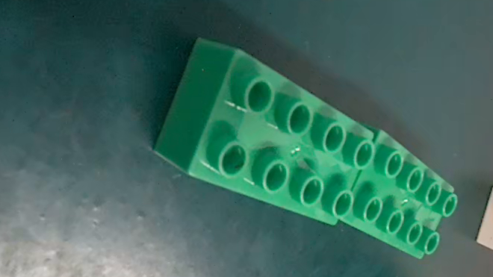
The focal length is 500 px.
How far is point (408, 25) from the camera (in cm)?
18.3
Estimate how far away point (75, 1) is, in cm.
11.0
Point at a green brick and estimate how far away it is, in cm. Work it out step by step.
Pixel: (252, 134)
Edges: (247, 195), (290, 83)
Span in pixels = √((290 - 247)² + (195 - 83)²) = 120 px
Actual span ≈ 3.0 cm
Distance from the camera = focal length × actual span / span in pixels = 500 × 3.0 / 120 = 12.5 cm
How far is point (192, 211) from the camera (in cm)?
15.0
